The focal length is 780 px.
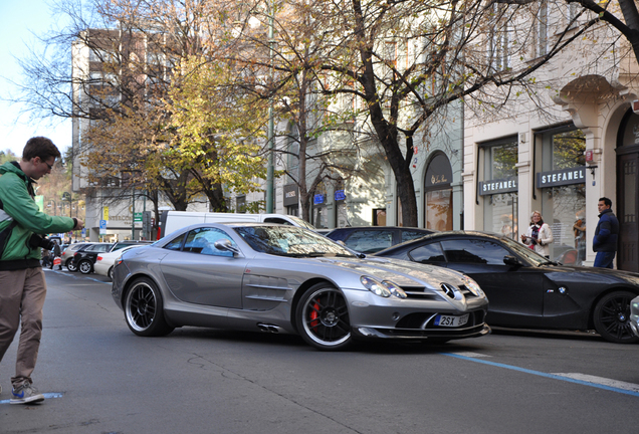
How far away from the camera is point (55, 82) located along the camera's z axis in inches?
1403

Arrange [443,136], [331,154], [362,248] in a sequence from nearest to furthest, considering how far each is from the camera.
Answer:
[362,248]
[443,136]
[331,154]

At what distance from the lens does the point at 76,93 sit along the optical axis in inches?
1565

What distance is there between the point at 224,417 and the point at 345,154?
26.8 metres

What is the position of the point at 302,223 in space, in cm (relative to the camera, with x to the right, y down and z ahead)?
(-43, 17, 2016)

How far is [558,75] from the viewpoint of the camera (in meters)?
19.2

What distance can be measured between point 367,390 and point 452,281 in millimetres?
2453

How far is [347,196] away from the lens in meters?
34.4

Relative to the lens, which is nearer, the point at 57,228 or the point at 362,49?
the point at 57,228

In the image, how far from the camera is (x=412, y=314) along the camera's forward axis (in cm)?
752

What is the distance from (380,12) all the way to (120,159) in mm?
21461

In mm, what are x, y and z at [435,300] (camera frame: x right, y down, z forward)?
(1136, 822, 7633)

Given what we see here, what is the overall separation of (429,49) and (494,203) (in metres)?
9.80

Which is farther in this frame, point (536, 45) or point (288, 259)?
point (536, 45)

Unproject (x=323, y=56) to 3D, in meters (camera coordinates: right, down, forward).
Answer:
(0.08, -3.55, 17.27)

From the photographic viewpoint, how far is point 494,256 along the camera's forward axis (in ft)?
34.0

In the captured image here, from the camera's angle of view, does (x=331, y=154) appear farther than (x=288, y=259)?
Yes

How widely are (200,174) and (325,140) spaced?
5.79 metres

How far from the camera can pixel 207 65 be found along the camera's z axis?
2445 centimetres

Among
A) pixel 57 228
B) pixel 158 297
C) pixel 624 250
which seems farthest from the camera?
pixel 624 250

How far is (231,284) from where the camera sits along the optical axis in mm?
8672

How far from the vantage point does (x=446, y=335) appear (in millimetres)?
7711

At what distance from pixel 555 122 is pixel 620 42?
4470 millimetres
